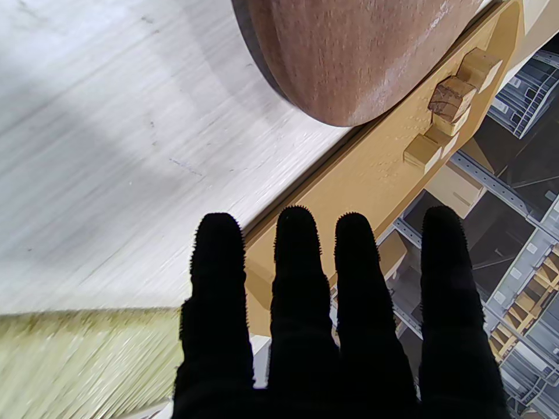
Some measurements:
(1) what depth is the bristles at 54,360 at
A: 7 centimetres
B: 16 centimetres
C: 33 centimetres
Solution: B
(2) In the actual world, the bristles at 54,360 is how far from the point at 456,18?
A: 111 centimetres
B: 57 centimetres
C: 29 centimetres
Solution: C
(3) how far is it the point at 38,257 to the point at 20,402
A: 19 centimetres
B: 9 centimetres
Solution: B
